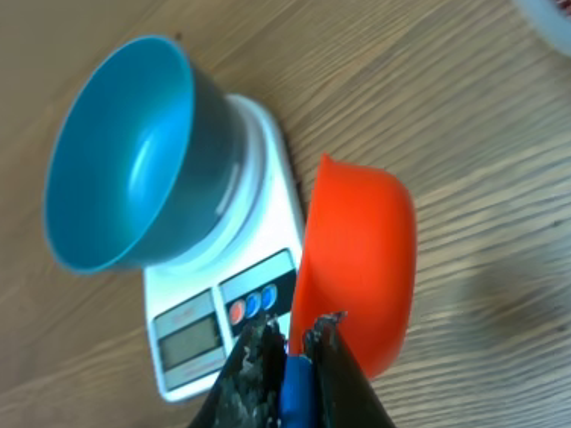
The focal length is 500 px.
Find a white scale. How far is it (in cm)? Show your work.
Position in the image: (225, 284)
Edge pixels: (201, 392), (250, 100)
Size in pixels = √((250 − 201)² + (392 − 100)²) = 296 px
Actual size ≈ 21.4 cm
Distance from the camera = focal length × actual size ÷ size in pixels = 500 × 21.4 ÷ 296 = 36.1 cm
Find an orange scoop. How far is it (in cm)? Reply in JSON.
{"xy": [357, 275], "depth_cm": 11.9}
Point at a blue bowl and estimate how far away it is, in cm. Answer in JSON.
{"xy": [148, 146], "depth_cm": 41.0}
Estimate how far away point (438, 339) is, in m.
0.269
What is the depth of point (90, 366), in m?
0.446
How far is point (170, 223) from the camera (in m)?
0.294
